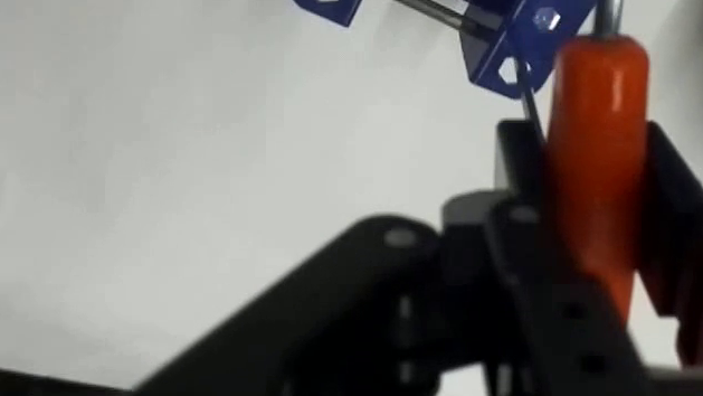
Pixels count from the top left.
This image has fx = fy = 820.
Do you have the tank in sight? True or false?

false

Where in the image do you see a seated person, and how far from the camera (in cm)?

I can't find the seated person in this picture.

